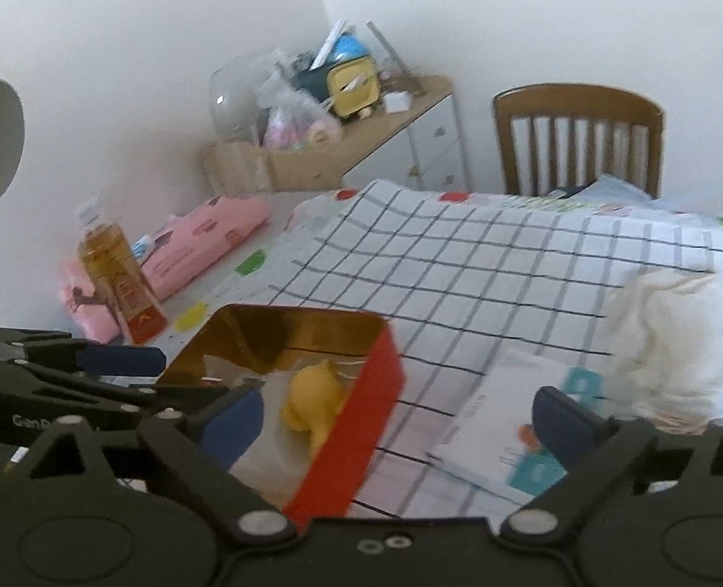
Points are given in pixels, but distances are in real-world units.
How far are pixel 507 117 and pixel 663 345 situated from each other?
92.8cm

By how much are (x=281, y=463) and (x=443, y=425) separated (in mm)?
125

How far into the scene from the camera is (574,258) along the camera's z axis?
0.451m

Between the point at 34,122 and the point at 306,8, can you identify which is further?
the point at 306,8

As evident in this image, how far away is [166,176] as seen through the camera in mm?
861

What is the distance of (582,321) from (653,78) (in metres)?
0.899

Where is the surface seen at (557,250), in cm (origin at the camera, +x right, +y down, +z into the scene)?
(21.5, -4.8, 47.0)

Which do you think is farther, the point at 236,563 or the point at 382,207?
the point at 382,207

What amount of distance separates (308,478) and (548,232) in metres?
0.398

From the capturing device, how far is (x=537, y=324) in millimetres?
392

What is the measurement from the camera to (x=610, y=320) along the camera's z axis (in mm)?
365

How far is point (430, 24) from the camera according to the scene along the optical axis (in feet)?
3.532

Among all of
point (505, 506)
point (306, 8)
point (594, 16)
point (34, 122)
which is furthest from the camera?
point (306, 8)

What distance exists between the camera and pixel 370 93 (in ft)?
3.490

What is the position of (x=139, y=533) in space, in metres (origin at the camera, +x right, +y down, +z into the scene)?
(-0.031, 0.033, 0.052)

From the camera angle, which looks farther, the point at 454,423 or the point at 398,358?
the point at 398,358

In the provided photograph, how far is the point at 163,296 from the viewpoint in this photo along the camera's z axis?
613 mm

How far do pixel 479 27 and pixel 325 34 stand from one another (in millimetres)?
458

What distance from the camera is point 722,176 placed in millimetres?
895

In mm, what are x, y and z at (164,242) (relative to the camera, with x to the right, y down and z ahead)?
(-362, -90, 780)

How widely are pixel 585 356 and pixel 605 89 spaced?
2.682 feet

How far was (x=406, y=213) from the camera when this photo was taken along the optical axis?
0.618 m

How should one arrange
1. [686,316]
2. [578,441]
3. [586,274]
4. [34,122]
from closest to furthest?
[578,441] → [686,316] → [586,274] → [34,122]
